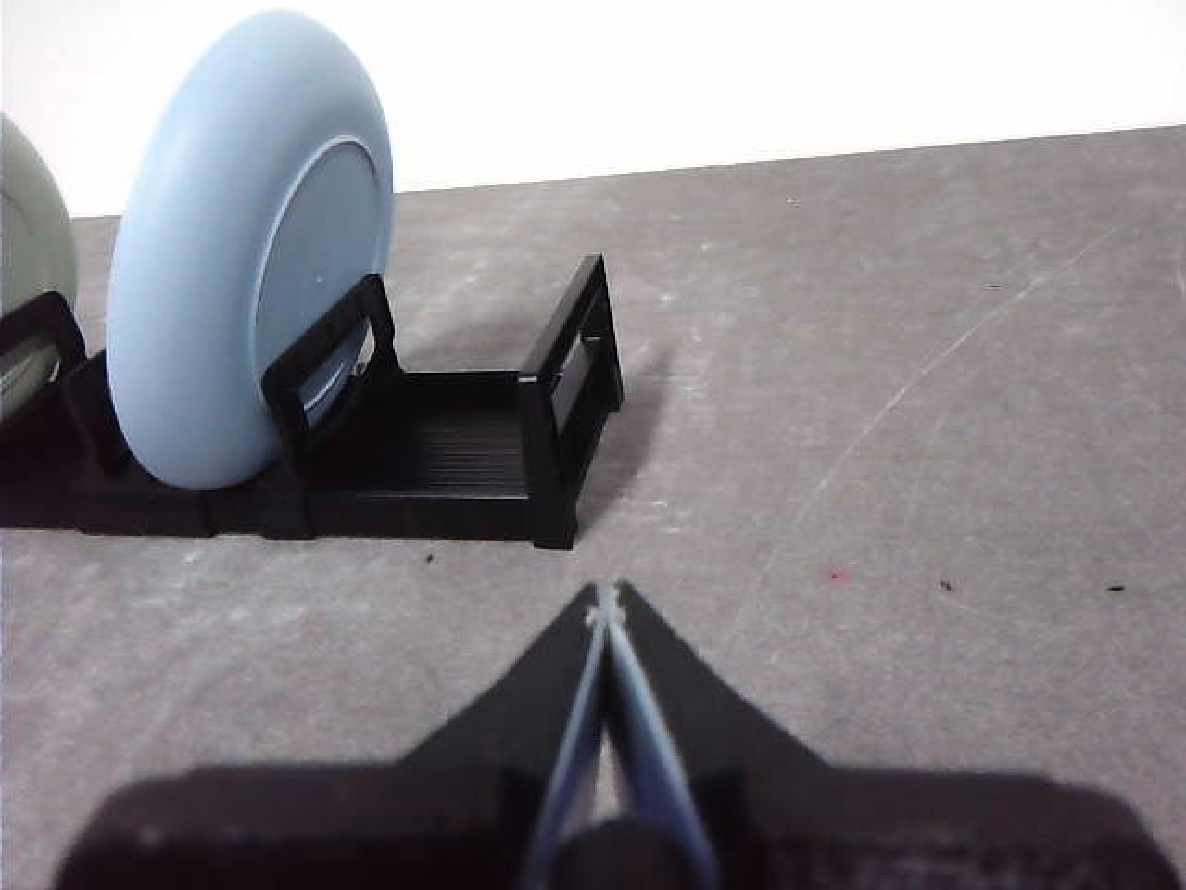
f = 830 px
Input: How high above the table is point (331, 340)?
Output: Approximately 0.07 meters.
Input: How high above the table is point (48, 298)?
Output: Approximately 0.07 meters.
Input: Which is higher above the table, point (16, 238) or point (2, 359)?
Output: Point (16, 238).
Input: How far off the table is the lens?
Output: Approximately 0.21 meters.
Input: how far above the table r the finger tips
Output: Approximately 0.12 meters.
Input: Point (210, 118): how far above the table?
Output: Approximately 0.17 meters.
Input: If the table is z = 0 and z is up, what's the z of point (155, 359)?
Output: Approximately 0.11 meters.
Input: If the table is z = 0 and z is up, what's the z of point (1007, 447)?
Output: Approximately 0.00 meters.
